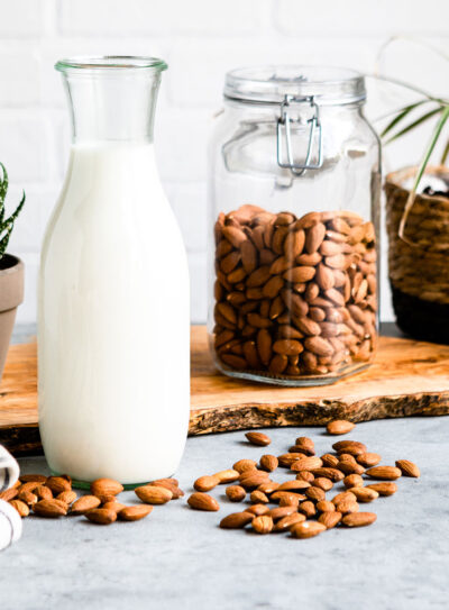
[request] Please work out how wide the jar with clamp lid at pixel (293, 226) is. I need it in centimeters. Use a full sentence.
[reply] The span of the jar with clamp lid at pixel (293, 226) from edge to edge is 11.3 cm.
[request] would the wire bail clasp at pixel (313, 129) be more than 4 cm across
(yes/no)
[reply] No.
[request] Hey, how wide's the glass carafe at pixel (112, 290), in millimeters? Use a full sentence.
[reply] The glass carafe at pixel (112, 290) is roughly 83 mm across.
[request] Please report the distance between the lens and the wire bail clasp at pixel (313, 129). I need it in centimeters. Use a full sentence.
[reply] From the lens, the wire bail clasp at pixel (313, 129) is about 100.4 cm away.
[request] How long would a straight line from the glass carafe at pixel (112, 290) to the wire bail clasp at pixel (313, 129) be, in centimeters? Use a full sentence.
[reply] The glass carafe at pixel (112, 290) and the wire bail clasp at pixel (313, 129) are 22.7 cm apart.
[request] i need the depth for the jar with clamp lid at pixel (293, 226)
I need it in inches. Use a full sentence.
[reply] Seen from the camera, the jar with clamp lid at pixel (293, 226) lies at a depth of 39.5 in.
